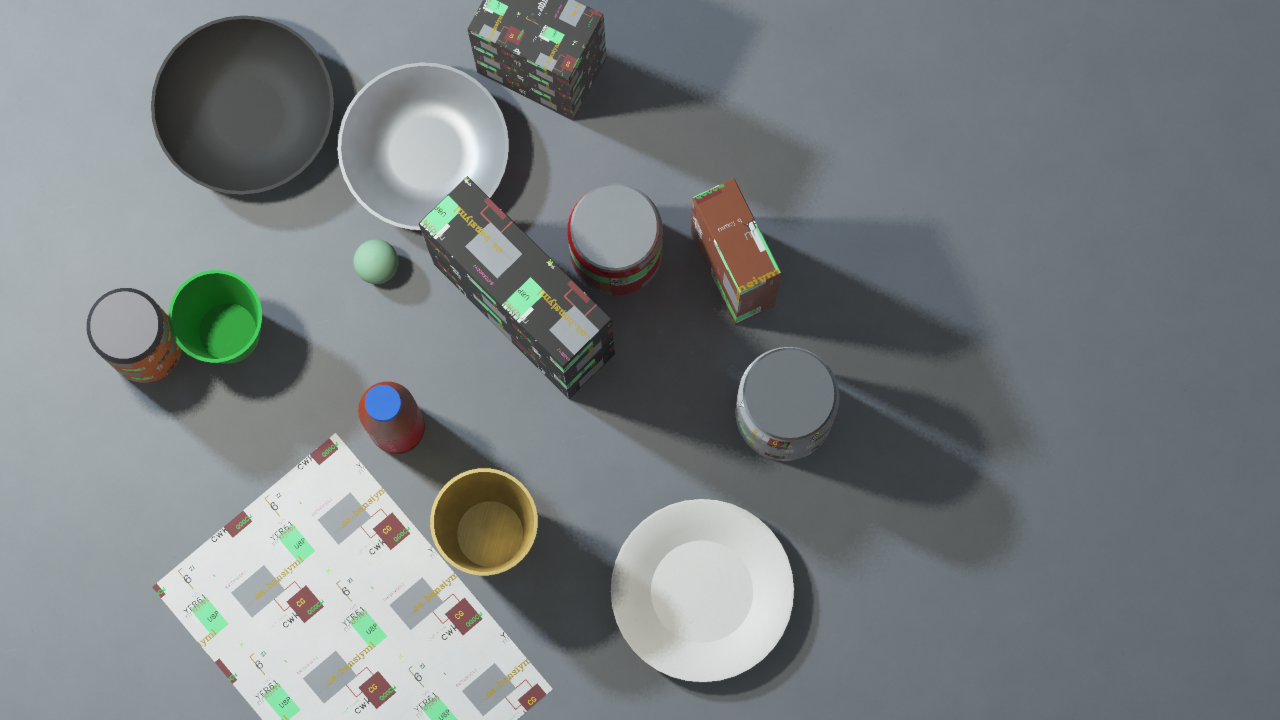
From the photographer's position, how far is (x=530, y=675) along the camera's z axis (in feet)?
9.640

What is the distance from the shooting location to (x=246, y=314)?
2.983m

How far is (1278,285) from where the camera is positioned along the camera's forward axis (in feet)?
9.797

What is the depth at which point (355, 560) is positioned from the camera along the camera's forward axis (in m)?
2.954

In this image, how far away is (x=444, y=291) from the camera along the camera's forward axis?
298.9 centimetres

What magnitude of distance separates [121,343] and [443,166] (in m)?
0.340

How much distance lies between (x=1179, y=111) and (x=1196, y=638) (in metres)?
0.472

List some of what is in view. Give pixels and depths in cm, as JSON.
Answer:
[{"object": "jar", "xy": [786, 403], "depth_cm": 284.5}, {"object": "cup", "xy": [483, 521], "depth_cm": 295.5}]

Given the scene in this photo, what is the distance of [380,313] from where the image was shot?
298.6 cm

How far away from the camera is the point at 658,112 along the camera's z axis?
301.2 centimetres

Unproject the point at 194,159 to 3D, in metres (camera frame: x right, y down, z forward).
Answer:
(-0.396, -0.178, 2.990)

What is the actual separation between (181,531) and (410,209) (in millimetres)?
349

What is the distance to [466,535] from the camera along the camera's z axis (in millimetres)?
2953

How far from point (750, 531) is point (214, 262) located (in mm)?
534

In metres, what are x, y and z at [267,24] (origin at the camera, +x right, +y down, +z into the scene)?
(-0.331, -0.298, 2.986)
